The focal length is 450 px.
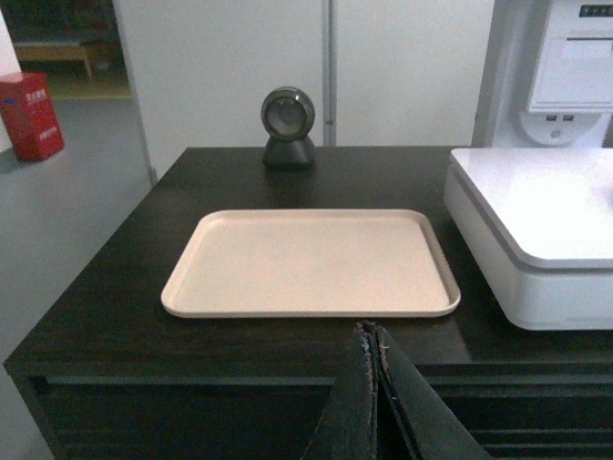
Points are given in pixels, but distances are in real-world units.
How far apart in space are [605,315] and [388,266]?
220mm

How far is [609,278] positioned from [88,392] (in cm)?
47.3

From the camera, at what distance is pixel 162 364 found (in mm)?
397

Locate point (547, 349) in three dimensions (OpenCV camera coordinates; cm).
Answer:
(21.5, 10.7, 38.2)

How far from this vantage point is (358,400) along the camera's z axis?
0.076 metres

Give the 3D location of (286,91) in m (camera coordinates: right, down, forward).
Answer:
(-0.033, -0.234, 0.763)

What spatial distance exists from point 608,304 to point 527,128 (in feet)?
1.169

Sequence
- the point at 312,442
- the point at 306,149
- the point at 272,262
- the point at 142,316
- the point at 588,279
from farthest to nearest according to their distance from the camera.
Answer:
1. the point at 306,149
2. the point at 272,262
3. the point at 142,316
4. the point at 588,279
5. the point at 312,442

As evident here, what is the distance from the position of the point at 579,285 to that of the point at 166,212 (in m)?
0.536

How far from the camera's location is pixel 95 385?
41.4 centimetres

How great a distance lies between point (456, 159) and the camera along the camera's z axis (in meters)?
0.566

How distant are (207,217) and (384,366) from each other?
55.8cm

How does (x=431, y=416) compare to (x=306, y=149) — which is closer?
(x=431, y=416)

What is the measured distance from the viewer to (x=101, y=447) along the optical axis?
43.7 cm

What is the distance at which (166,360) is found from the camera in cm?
40.0

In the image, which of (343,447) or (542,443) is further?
(542,443)

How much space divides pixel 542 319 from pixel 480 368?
0.227 feet

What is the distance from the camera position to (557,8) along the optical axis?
55.2 centimetres

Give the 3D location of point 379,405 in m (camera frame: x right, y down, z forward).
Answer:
(0.014, 0.034, 0.085)

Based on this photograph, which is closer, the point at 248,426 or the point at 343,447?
the point at 343,447

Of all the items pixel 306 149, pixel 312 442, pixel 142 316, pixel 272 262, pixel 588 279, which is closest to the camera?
pixel 312 442

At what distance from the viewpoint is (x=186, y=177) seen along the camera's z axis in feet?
2.530

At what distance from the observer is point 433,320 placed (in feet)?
1.397
